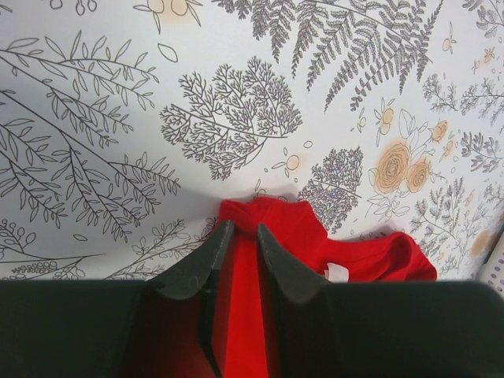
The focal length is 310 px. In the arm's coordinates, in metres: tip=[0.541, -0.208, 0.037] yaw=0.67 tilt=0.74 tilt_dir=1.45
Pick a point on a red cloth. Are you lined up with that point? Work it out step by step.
Red cloth: at (392, 257)
Going straight down, the gripper lands at: (237, 224)
Gap right in the image ≈ 0.144 m
Gap up in the image ≈ -0.069 m
Image right, in the arm's axes = (cos(yaw), sin(yaw)) = (cos(0.67), sin(0.67)) = (0.784, 0.621)
Image up, in the arm's axes = (-sin(yaw), cos(yaw)) = (-0.621, 0.784)
Move = gap right × image right + gap up × image up = 0.144 × (0.784, 0.621) + (-0.069) × (-0.621, 0.784) = (0.156, 0.035) m
Goal = tip + move = (0.541, -0.208) + (0.156, 0.035) = (0.697, -0.173) m
Length of the move = √(0.156² + 0.035²) = 0.160 m
Lined up (within 0.02 m)? 0.160 ≥ 0.02, so no
